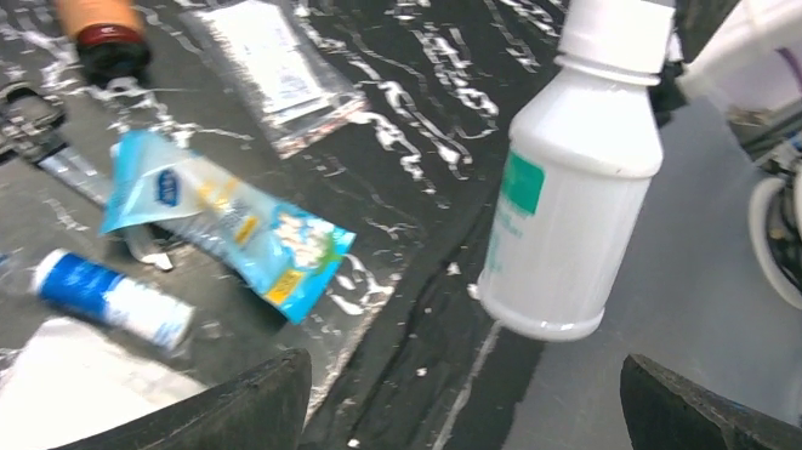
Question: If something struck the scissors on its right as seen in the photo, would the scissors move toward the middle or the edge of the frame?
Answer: The edge

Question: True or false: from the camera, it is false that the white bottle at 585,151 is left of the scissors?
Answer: True

